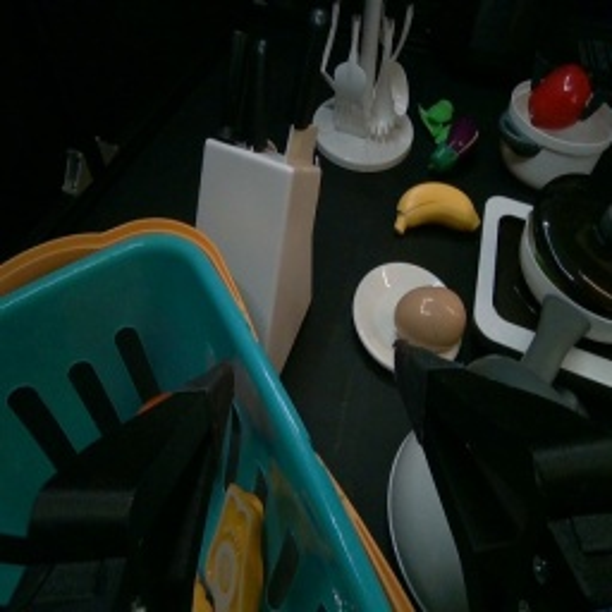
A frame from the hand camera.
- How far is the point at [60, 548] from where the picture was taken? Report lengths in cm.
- The camera is 6.8 cm from the point at [60, 548].
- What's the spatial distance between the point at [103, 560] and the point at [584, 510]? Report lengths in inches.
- Close to 3.6 in.
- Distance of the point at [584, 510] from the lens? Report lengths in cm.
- Looks like 7.1 cm.
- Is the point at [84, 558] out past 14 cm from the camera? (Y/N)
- N
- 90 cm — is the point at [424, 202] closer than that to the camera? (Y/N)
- Y
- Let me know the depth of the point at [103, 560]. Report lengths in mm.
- The depth is 69 mm.
